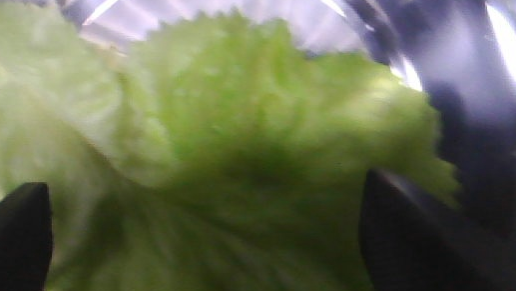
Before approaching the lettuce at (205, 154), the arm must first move 0.0 cm to the right and 1.2 cm up.
